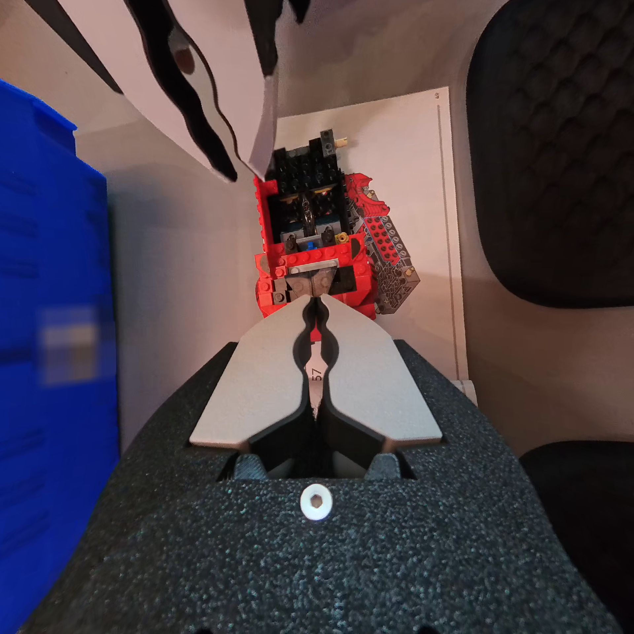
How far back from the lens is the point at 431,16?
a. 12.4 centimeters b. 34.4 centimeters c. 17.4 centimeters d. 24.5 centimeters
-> c. 17.4 centimeters
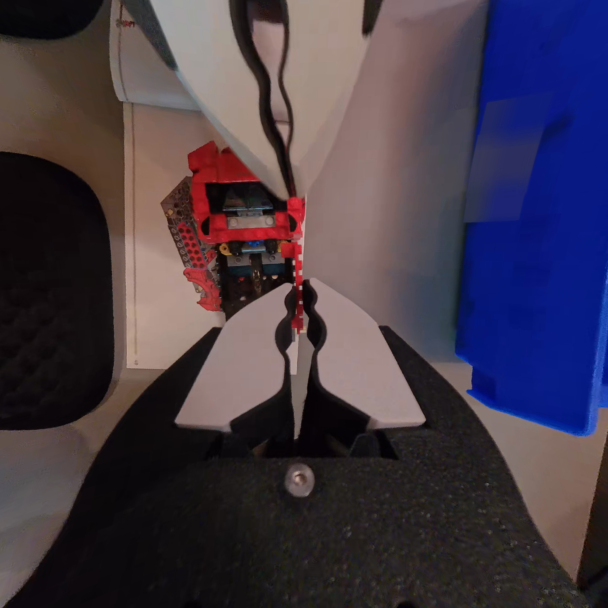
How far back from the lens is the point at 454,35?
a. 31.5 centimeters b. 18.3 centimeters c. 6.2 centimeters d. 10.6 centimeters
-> b. 18.3 centimeters
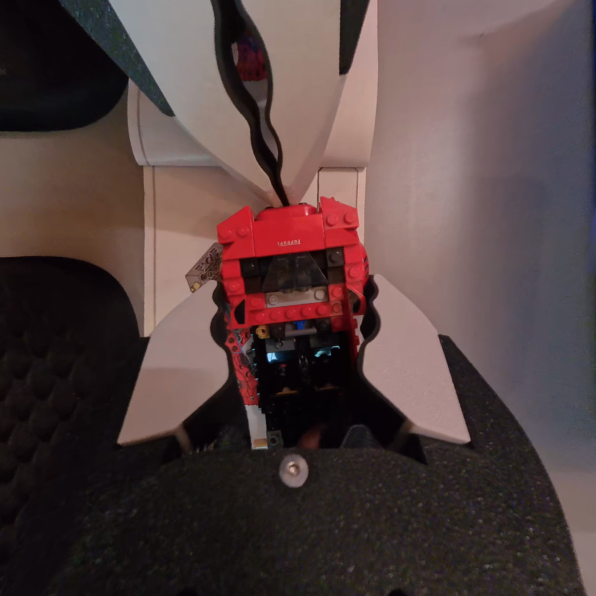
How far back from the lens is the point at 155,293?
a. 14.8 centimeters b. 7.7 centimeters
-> a. 14.8 centimeters
